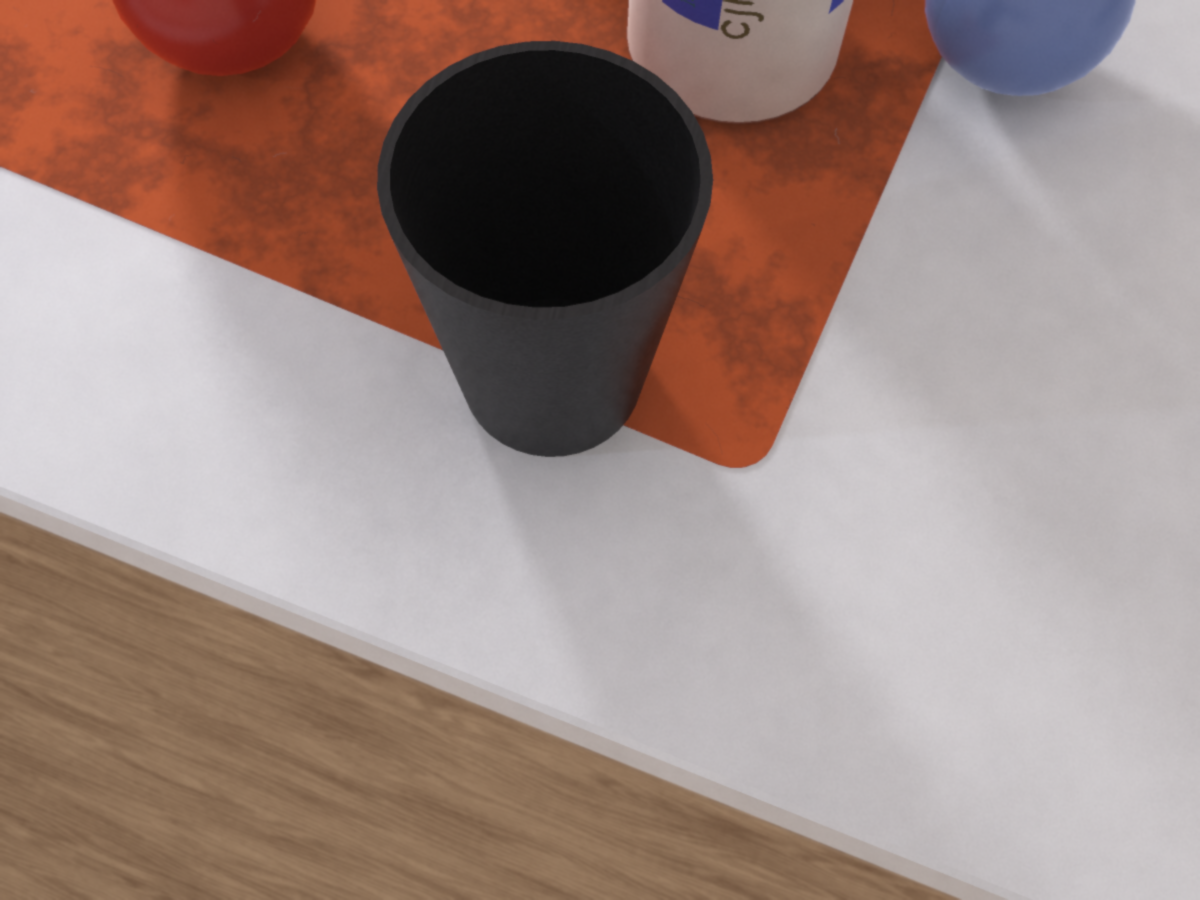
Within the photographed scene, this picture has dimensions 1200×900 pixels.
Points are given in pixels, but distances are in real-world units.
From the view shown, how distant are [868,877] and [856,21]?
0.973 meters

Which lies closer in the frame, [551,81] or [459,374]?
[551,81]

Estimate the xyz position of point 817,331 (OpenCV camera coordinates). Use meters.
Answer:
(0.069, -0.038, 0.414)

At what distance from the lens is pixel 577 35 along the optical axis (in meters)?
0.461

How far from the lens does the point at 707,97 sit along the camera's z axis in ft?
1.416

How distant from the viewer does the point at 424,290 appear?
30.9cm

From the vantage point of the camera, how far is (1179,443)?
1.316 feet

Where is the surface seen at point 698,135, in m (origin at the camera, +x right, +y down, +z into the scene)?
(0.024, -0.076, 0.315)

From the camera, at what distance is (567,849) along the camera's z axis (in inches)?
49.16

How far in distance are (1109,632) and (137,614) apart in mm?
1148

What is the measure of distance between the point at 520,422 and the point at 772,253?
0.113 m

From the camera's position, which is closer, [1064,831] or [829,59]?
[1064,831]

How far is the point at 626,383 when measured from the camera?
1.168 feet

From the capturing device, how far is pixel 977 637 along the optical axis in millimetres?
375

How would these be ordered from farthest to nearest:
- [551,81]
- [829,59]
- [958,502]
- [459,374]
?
1. [829,59]
2. [958,502]
3. [459,374]
4. [551,81]

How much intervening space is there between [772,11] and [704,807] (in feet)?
3.275

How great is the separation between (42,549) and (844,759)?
1.194 m

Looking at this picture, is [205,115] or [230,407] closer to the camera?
[230,407]

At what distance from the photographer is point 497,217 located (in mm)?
373

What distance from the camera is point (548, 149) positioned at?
35.5 cm

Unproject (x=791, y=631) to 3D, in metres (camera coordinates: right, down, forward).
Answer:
(0.055, 0.052, 0.375)

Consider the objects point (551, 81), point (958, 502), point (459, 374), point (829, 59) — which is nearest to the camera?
point (551, 81)

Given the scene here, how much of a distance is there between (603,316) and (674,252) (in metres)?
0.023
